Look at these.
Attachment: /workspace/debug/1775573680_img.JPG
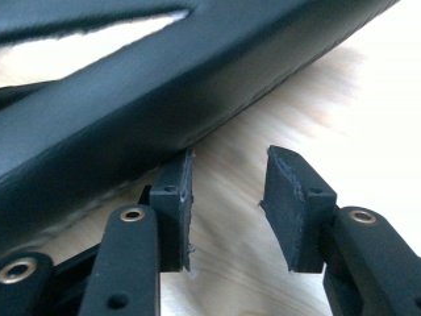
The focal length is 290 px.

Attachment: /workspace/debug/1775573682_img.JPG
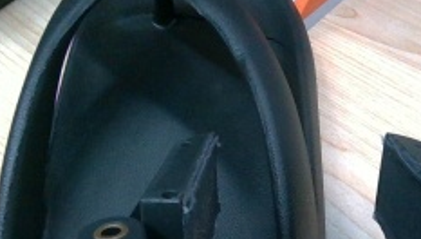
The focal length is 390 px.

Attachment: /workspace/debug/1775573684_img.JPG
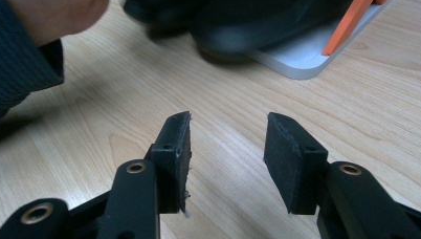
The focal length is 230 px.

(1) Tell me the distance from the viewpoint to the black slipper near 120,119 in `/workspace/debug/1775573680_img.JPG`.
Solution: About 2.9 inches
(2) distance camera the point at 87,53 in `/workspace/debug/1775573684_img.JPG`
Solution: About 9.4 inches
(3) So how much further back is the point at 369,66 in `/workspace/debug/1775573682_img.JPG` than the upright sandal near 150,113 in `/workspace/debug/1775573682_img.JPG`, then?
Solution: About 2.3 inches
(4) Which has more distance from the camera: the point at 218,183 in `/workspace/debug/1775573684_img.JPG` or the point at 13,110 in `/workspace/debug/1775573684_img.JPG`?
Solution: The point at 13,110 in `/workspace/debug/1775573684_img.JPG`
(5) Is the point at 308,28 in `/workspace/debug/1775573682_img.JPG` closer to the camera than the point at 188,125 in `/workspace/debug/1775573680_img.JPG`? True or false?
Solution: False
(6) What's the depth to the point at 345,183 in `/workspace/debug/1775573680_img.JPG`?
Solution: About 5.8 inches
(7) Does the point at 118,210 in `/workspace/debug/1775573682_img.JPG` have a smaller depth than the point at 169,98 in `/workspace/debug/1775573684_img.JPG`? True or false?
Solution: True
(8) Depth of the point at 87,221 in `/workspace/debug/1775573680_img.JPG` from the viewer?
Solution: About 5.3 inches
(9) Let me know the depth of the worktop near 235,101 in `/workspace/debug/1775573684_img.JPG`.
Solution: About 7.4 inches
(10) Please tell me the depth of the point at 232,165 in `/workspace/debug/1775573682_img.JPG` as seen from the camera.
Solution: About 5.3 inches
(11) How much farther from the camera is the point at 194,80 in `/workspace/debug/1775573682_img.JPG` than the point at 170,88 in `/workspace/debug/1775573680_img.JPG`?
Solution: 3.2 inches
